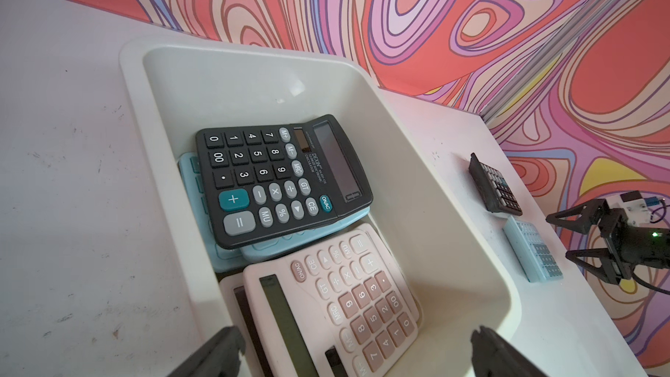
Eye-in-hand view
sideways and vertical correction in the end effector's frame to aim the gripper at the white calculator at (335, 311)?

1.7 cm left and 8.2 cm down

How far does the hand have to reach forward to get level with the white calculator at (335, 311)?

8.4 cm

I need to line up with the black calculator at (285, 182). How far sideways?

6.5 cm left

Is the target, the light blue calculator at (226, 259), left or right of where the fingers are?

Left

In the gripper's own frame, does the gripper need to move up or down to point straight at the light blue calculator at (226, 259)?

Down

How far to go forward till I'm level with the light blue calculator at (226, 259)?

10.0 cm

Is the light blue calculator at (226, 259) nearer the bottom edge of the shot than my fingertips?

No

